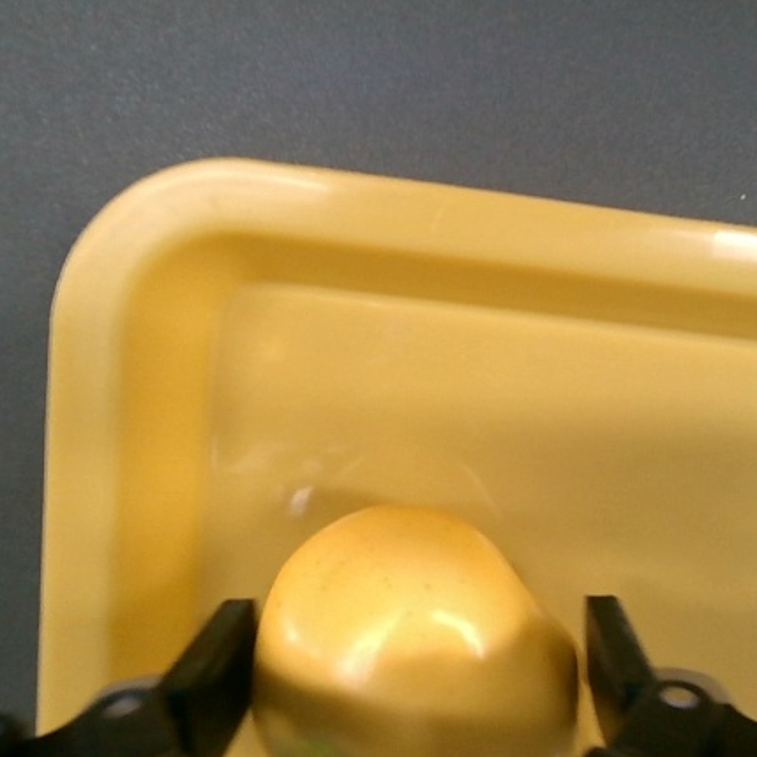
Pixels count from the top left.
Input: What's the approach distance from the fingertips to the tray at (x=752, y=434)?
Output: Roughly 2.0 cm.
Input: how do i move the hand so it points straight at the tray at (x=752, y=434), left/right and up/down
Output: The offset is 8.6 cm to the right and 5.0 cm up.
